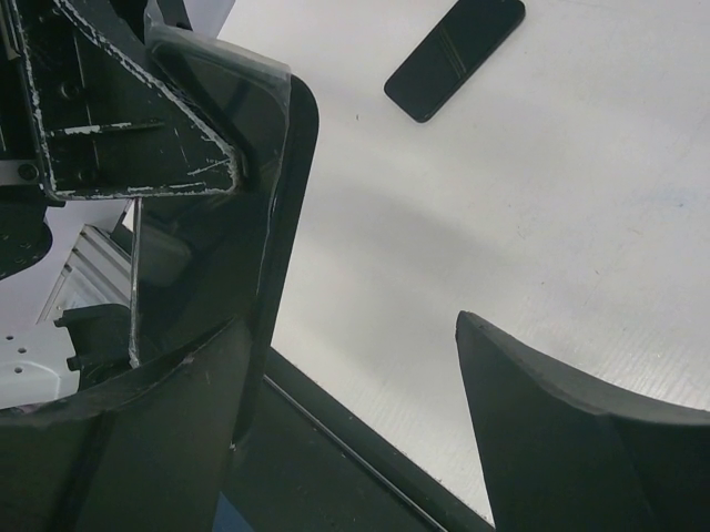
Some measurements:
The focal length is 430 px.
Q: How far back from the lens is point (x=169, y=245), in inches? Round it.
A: 7 in
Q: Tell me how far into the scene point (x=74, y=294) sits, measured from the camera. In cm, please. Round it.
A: 66 cm
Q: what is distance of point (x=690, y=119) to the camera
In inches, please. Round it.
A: 13 in
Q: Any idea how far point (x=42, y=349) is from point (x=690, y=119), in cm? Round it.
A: 57 cm
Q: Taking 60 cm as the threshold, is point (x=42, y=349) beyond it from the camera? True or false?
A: False
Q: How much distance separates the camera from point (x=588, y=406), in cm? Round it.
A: 7 cm
